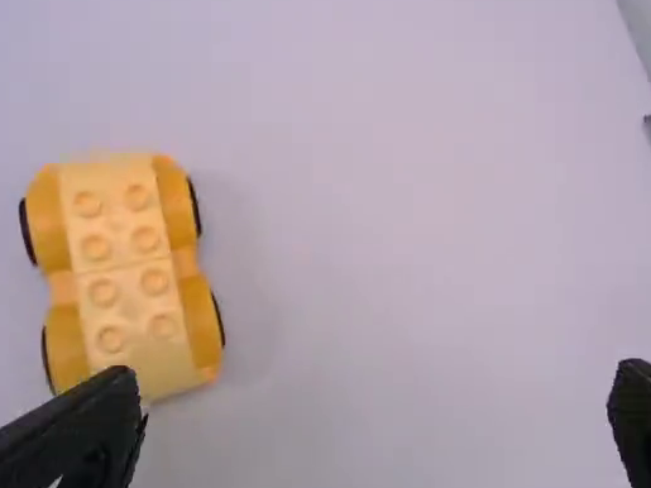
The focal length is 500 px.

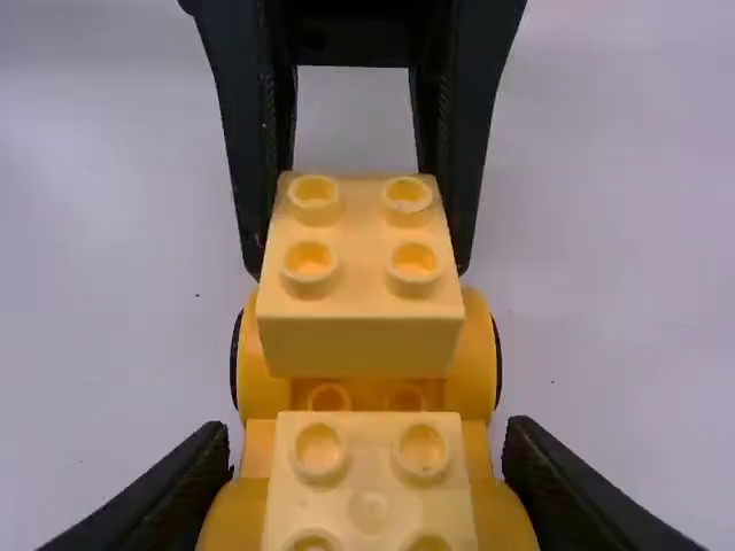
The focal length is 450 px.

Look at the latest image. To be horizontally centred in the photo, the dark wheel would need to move right.
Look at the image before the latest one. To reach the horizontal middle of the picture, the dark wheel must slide right.
